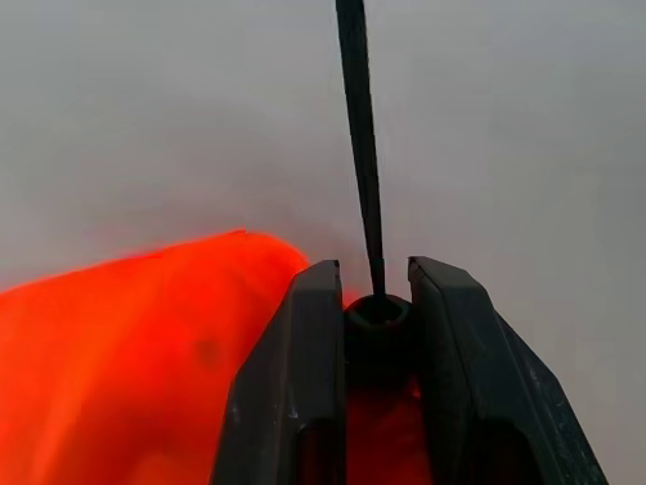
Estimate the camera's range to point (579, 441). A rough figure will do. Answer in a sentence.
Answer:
Point (579, 441) appears at a camera distance of 6cm.
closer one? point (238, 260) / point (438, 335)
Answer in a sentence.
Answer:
Point (238, 260) and point (438, 335) differ in depth, and the closer of them is point (438, 335).
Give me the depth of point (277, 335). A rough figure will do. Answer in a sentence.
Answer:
The z-distance from the camera to point (277, 335) is 7cm.
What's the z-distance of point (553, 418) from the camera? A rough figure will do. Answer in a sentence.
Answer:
The camera sees point (553, 418) at a depth of 6cm.
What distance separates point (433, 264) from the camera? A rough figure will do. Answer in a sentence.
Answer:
The depth at point (433, 264) is 9cm.
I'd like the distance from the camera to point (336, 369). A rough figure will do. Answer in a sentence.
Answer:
Along the camera's viewing axis, point (336, 369) is 6cm out.
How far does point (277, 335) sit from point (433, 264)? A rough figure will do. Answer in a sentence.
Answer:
The real-world distance between point (433, 264) and point (277, 335) is approximately 3cm.
